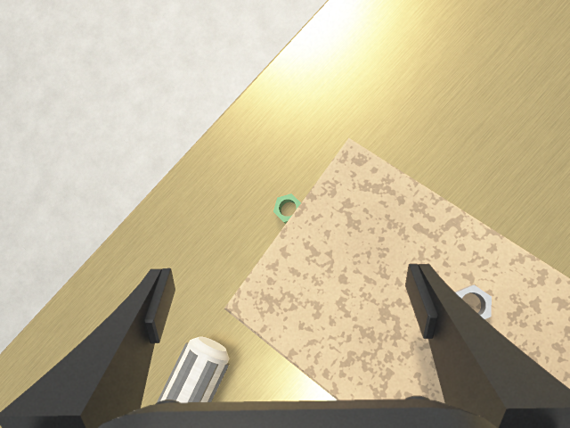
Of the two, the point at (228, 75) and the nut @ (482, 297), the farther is the point at (228, 75).
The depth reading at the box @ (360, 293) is 13.5 cm.
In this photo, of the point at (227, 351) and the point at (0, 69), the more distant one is the point at (0, 69).
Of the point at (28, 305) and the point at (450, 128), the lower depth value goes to the point at (450, 128).
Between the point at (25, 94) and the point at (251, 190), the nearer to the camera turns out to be the point at (251, 190).
